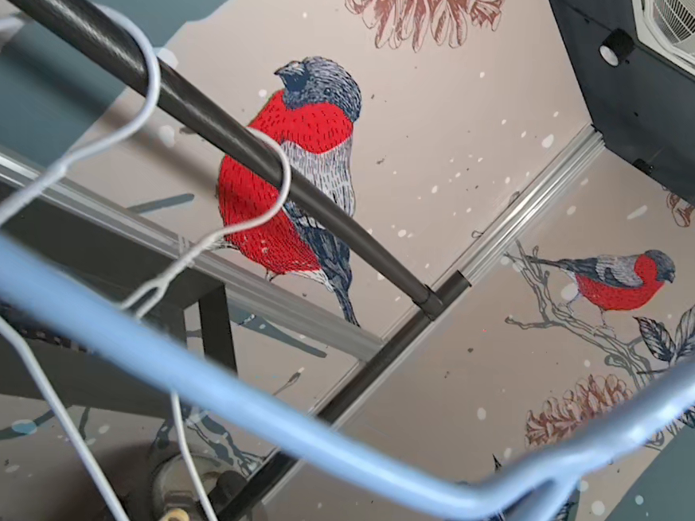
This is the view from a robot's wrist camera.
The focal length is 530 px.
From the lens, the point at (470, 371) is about 88 centimetres away.
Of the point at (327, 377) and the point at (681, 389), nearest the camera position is the point at (681, 389).
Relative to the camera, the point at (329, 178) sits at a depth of 71 centimetres.
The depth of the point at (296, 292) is 81 centimetres.
